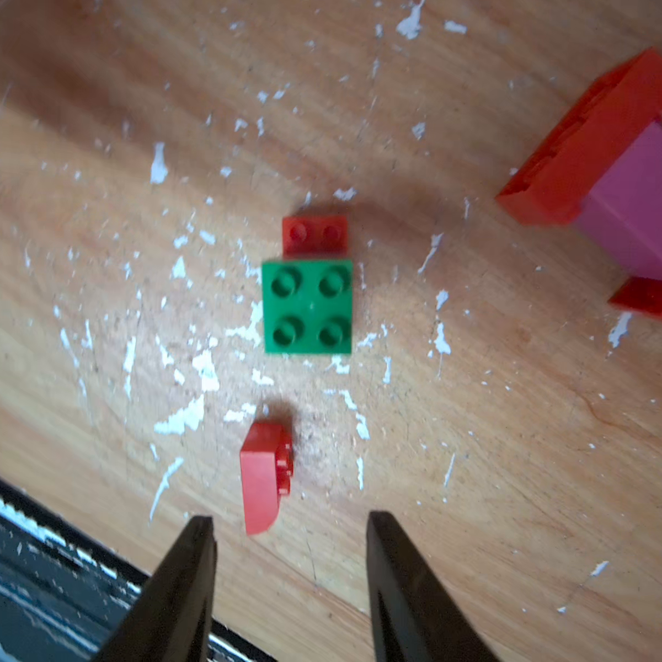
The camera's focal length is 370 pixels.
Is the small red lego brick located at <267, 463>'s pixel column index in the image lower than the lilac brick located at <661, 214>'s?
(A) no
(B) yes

(B)

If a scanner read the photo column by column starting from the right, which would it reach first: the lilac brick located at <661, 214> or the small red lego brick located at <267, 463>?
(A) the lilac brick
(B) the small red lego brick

(A)

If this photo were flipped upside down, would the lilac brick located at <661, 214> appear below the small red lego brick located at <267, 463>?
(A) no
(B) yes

(B)

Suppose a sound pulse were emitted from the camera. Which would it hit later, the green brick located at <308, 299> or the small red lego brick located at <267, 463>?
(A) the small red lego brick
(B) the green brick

(A)

